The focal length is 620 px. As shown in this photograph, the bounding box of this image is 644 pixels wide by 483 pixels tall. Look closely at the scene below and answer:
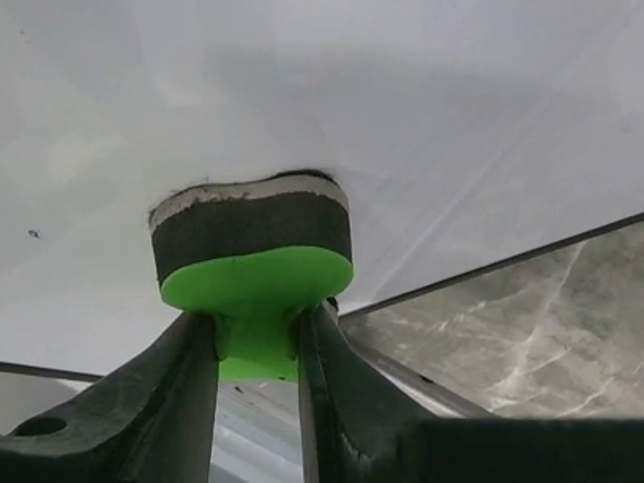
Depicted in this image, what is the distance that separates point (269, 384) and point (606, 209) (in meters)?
0.15

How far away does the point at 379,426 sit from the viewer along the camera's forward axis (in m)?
0.08

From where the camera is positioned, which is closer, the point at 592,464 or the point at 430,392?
the point at 592,464

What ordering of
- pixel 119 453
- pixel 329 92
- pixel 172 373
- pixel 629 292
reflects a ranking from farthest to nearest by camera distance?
pixel 629 292
pixel 329 92
pixel 172 373
pixel 119 453

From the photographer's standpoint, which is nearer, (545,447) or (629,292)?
(545,447)

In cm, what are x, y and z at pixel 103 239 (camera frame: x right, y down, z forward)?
(-5.4, -0.1, 14.8)

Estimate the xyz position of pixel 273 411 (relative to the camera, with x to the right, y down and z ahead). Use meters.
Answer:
(-0.021, 0.073, 0.267)

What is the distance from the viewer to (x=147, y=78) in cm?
11.7

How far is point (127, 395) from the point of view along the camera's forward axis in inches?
3.40

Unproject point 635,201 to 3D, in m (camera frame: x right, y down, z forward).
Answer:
(0.081, -0.011, 0.166)

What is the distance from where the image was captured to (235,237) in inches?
4.61

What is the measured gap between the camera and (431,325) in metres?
0.24

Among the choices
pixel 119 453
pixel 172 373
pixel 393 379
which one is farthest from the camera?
pixel 393 379

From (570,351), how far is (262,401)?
0.411 ft

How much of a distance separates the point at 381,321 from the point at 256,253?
136 millimetres

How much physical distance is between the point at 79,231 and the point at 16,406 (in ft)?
0.61

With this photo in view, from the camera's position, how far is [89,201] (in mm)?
140

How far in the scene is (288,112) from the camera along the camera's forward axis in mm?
120

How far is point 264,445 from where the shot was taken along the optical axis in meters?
0.28

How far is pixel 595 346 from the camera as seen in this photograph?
0.24 m

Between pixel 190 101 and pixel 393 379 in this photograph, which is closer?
pixel 190 101
